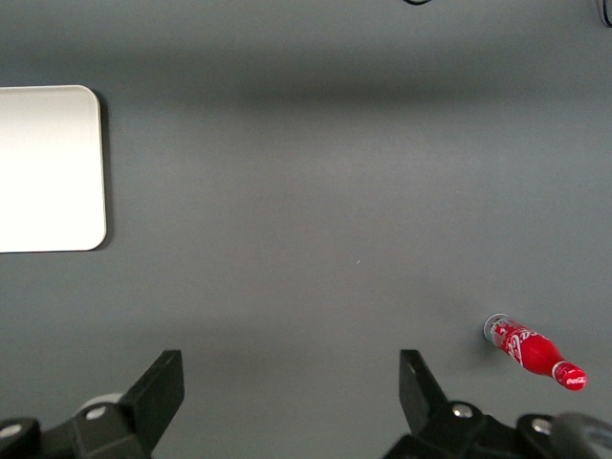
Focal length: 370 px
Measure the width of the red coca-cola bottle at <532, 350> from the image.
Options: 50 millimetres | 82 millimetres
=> 50 millimetres
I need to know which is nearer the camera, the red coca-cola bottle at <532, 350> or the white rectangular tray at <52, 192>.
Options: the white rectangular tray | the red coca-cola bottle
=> the red coca-cola bottle
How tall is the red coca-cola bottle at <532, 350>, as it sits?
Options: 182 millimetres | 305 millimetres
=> 182 millimetres
